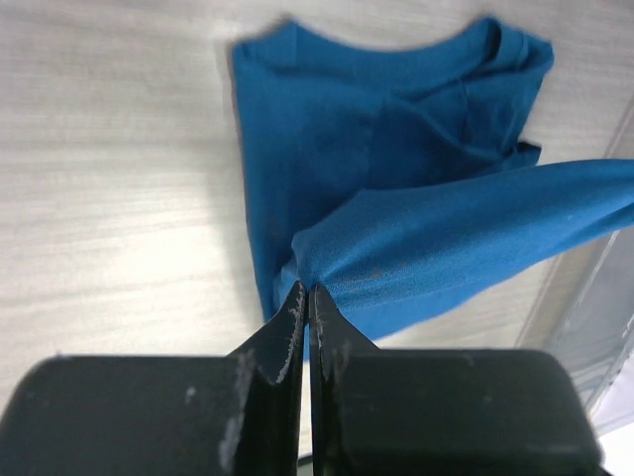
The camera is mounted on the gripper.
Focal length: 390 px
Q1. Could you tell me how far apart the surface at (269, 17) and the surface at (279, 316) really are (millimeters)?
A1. 168

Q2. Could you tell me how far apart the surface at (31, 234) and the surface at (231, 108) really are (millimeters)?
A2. 125

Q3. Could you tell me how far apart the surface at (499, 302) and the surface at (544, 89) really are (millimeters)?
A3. 220

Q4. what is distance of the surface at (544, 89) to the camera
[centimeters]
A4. 30

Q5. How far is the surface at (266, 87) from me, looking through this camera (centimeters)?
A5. 21

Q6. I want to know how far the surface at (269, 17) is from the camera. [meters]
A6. 0.20

